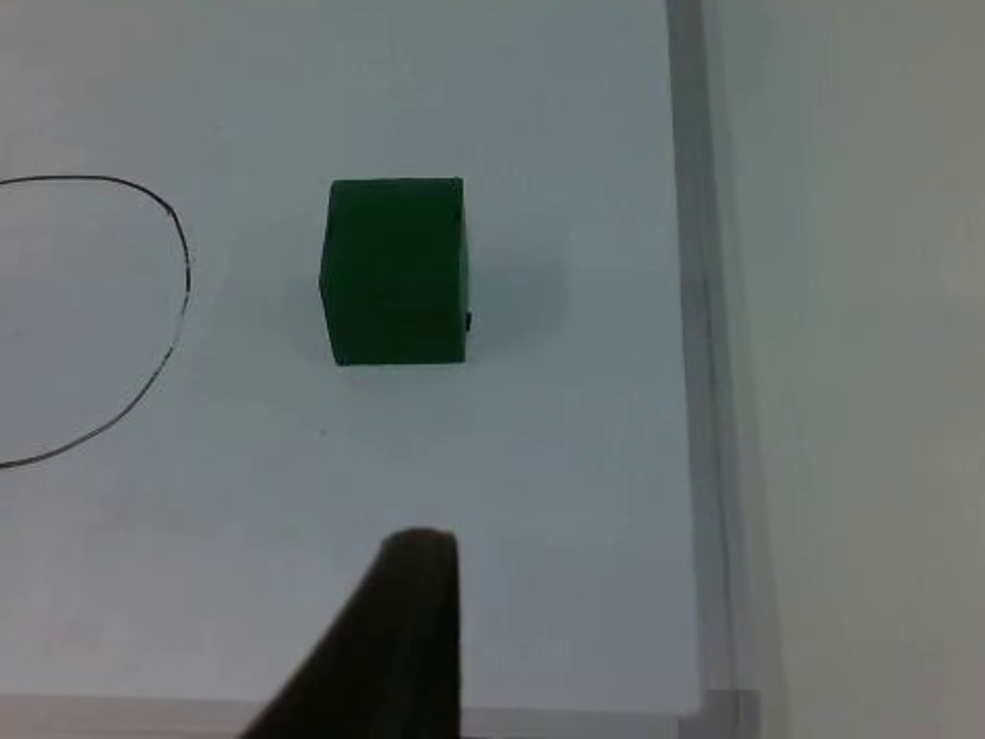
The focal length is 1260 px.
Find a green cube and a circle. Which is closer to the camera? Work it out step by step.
Green cube: pixel (394, 270), depth ≈ 43.9 cm
Circle: pixel (7, 319), depth ≈ 49.8 cm
Comparison: 43.9 < 49.8
Closer: green cube
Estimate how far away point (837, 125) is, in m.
0.555
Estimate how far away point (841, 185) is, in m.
0.531
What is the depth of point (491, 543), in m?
0.423
